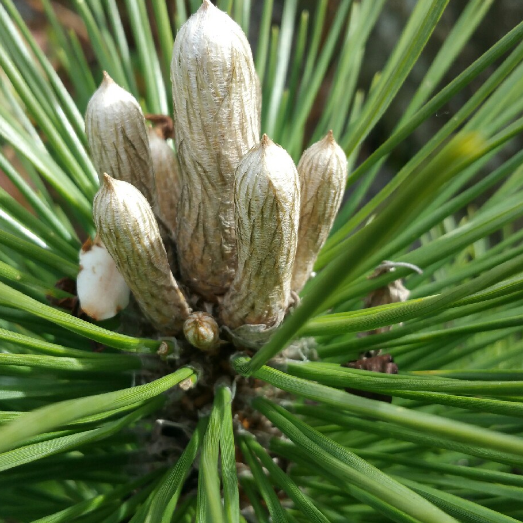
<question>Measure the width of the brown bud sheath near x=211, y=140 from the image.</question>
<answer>0.010 metres.</answer>
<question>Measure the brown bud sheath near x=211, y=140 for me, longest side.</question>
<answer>0.035 metres.</answer>
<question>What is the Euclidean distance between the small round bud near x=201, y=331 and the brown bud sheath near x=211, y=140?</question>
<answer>0.023 metres.</answer>
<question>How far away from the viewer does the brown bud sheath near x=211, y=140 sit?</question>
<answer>0.107 metres.</answer>
